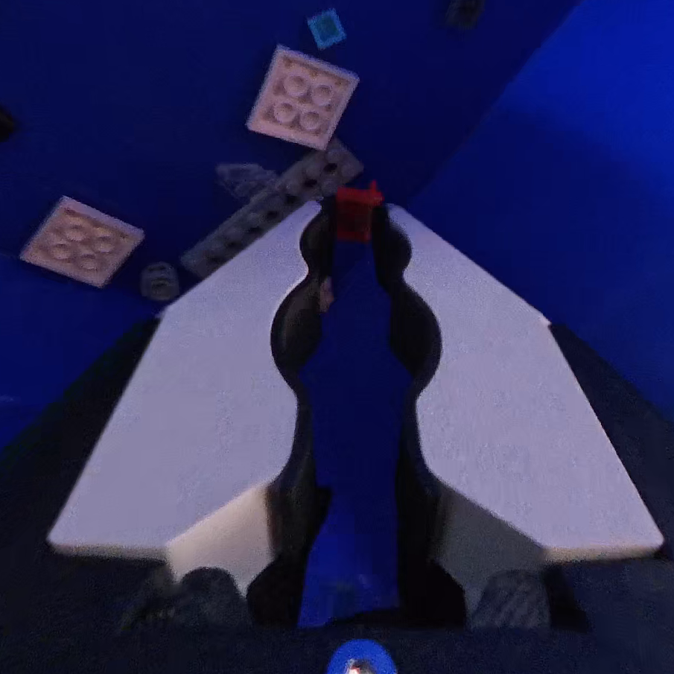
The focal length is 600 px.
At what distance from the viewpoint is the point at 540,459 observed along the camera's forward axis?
76mm

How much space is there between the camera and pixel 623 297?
0.144 metres

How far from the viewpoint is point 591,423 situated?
8.0 cm

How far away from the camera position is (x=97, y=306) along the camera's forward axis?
0.612 ft

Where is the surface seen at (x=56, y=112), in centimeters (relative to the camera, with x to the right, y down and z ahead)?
(-7.0, -5.6, 14.6)

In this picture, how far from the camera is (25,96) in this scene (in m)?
0.141

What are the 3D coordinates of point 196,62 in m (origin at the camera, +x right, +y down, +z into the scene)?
(-0.036, -0.070, 0.145)

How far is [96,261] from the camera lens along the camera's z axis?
180 millimetres

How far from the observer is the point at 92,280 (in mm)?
184

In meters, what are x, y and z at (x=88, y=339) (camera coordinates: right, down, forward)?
(-0.072, -0.001, 0.178)

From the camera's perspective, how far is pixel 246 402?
0.083 meters

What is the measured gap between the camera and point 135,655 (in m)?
0.056
